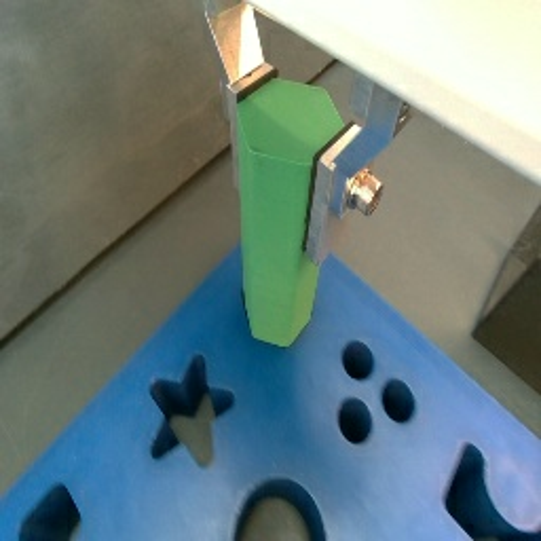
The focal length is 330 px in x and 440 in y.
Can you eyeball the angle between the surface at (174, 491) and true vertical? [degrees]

88

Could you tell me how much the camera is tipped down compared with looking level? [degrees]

54

